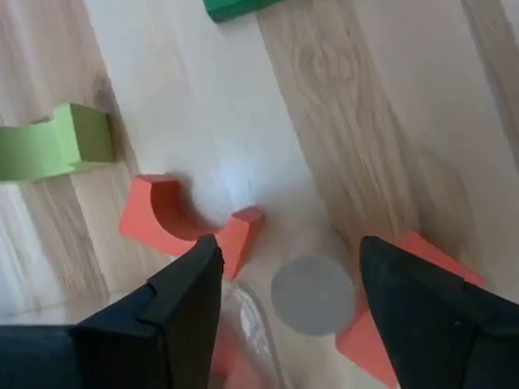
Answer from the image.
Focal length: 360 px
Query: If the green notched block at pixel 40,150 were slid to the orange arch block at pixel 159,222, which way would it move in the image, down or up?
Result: down
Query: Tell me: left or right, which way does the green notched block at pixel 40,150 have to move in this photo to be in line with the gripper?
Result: right
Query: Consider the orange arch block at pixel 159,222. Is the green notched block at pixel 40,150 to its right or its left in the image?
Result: left
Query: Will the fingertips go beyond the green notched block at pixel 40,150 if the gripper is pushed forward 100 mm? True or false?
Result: true
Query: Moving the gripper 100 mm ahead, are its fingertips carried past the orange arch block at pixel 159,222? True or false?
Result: true
